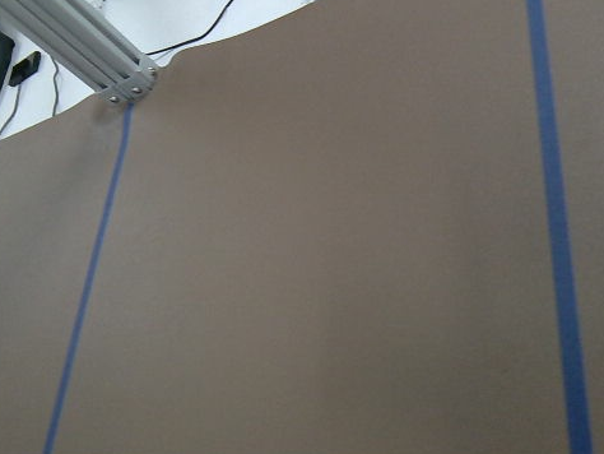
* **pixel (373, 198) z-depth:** 41.0 centimetres.
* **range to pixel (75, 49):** 56.9 centimetres.
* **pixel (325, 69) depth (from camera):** 49.3 centimetres.
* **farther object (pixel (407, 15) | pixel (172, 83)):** Pixel (172, 83).
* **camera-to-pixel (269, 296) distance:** 42.0 centimetres.
